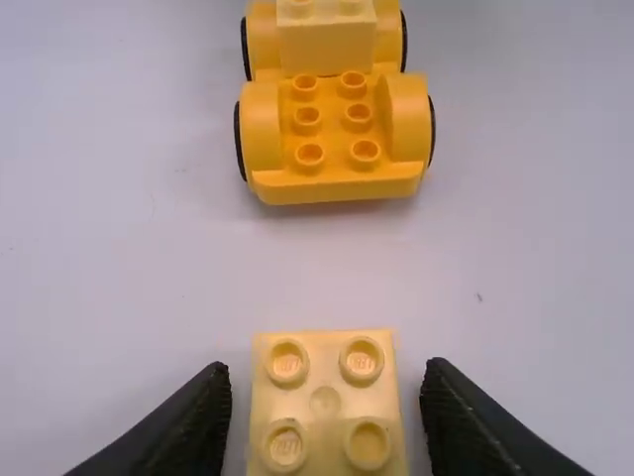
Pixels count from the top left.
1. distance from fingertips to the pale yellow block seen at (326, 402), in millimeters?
Around 14 mm.
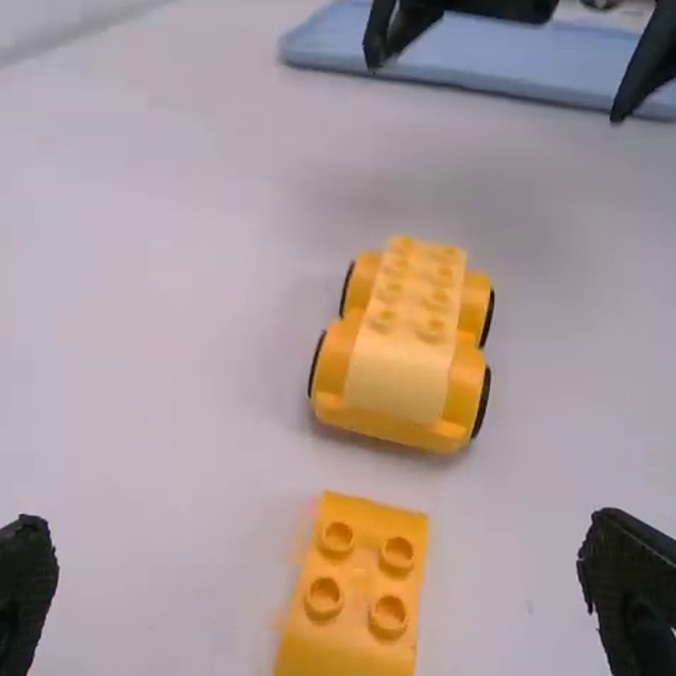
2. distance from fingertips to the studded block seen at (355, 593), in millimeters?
Around 52 mm.
